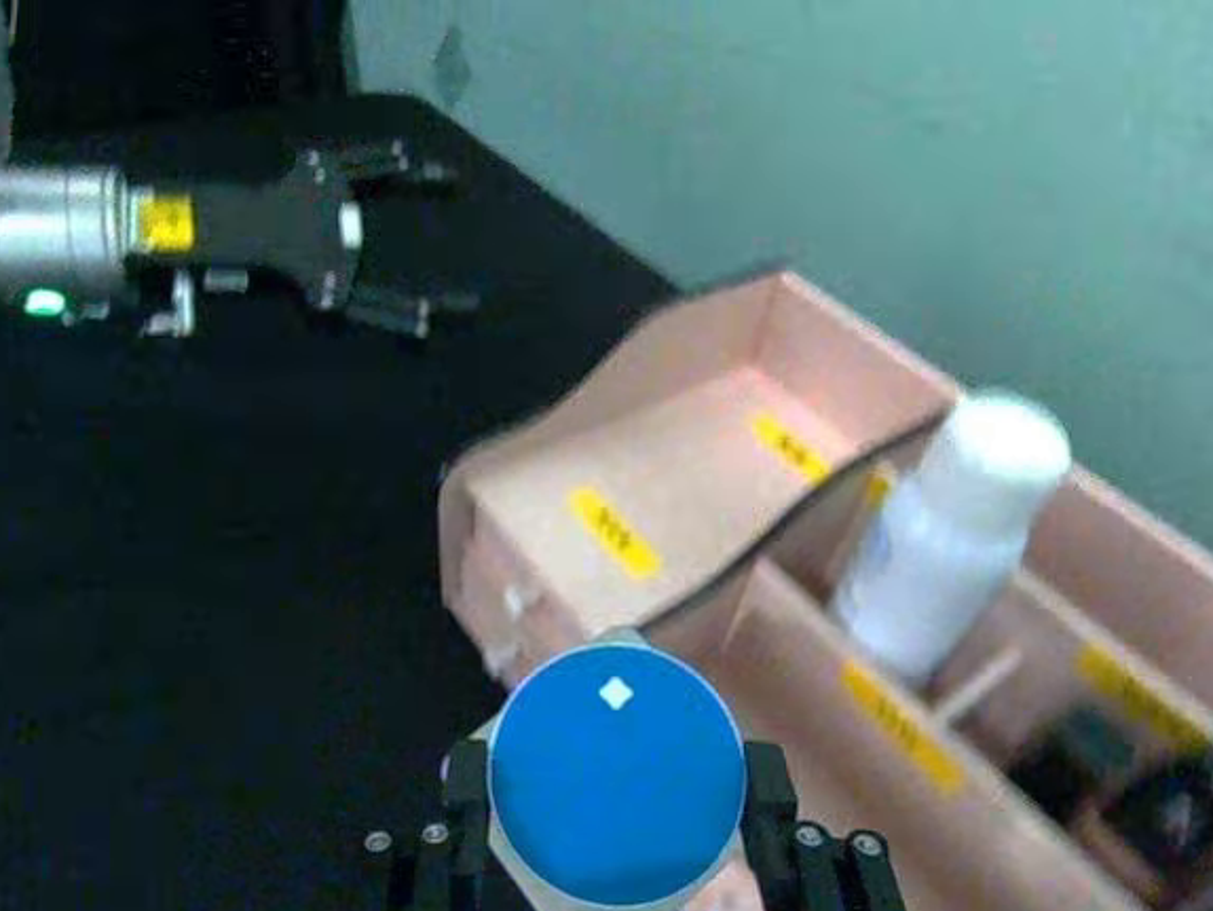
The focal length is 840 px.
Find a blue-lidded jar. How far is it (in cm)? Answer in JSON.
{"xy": [616, 749], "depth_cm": 15.3}
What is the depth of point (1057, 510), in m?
0.321
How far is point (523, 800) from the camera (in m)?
0.151
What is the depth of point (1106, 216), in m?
0.382
